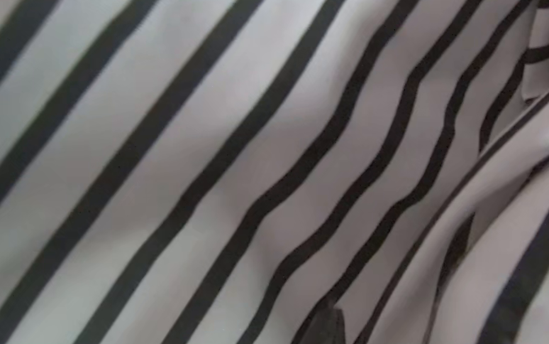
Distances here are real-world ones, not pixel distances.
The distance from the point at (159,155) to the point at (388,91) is 0.07 meters.
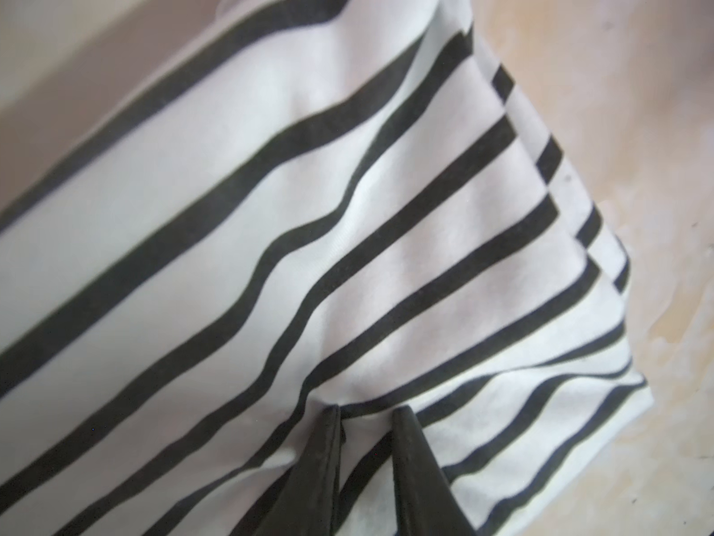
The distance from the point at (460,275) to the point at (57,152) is 0.10 meters.
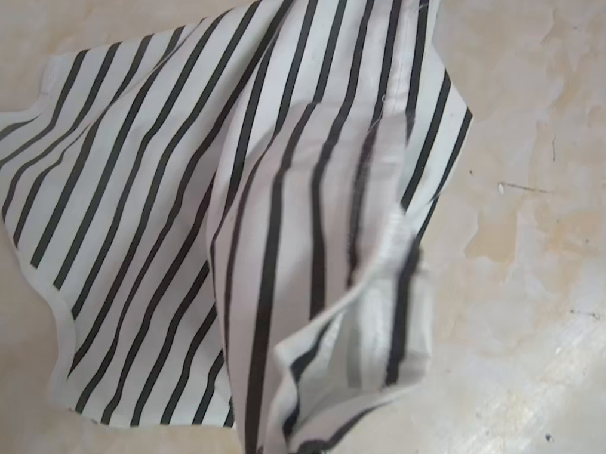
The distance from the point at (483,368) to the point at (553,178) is 0.12 meters.
